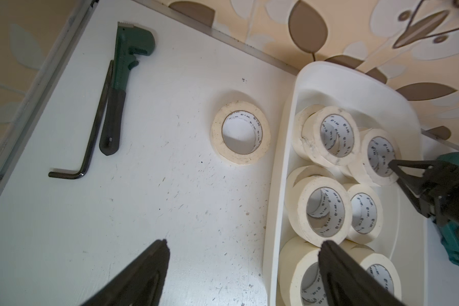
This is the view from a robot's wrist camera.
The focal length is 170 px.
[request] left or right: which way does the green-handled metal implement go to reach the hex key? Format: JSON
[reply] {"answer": "left"}
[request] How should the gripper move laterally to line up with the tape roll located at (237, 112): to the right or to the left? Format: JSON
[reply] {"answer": "left"}
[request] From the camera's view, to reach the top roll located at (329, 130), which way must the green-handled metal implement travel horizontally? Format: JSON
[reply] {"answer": "right"}
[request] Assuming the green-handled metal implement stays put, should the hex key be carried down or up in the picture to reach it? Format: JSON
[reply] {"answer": "up"}
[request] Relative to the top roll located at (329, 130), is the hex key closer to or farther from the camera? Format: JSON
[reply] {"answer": "closer"}
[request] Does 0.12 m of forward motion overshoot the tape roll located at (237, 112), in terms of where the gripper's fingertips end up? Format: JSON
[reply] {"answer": false}
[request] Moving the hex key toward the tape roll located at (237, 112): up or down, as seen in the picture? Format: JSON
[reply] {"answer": "up"}
